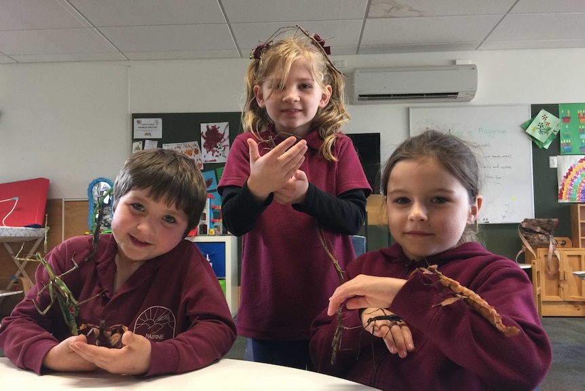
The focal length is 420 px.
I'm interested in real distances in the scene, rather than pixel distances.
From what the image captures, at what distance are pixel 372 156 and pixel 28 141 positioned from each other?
332cm

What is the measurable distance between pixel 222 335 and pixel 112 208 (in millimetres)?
387

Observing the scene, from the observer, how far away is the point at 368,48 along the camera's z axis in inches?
150

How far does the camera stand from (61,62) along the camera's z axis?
13.4 ft

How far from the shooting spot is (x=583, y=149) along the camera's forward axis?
12.4 ft

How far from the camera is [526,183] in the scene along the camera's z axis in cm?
379

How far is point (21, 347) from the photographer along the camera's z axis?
696 mm

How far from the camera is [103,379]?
626mm

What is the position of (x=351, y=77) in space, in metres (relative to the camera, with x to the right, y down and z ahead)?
(0.56, -1.10, 3.93)

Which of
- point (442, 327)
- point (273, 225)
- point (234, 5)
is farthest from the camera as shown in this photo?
point (234, 5)

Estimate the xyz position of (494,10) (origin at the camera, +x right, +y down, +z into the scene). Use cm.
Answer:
(150, -137, 310)

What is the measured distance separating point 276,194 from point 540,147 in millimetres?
3756

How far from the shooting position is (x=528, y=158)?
381cm

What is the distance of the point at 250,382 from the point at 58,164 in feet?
13.5

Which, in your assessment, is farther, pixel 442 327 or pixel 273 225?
pixel 273 225

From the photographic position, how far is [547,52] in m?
3.86

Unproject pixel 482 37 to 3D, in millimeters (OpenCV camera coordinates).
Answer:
(1627, -1356, 3584)

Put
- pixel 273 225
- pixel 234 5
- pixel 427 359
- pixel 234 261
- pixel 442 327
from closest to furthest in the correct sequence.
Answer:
1. pixel 442 327
2. pixel 427 359
3. pixel 273 225
4. pixel 234 5
5. pixel 234 261

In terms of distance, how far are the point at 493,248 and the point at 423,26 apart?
6.69 ft

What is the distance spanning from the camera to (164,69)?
4.04 m

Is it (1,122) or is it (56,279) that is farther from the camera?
(1,122)

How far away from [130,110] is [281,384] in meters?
3.93
